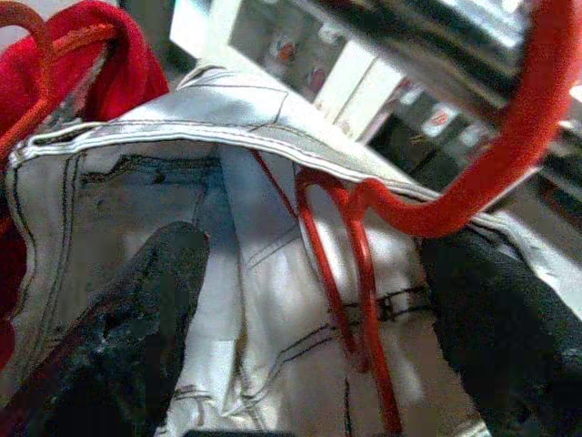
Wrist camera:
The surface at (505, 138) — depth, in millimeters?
62
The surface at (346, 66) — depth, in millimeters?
725
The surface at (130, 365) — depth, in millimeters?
61
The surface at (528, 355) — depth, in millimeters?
62
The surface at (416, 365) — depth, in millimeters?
96
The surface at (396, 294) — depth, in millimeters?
101
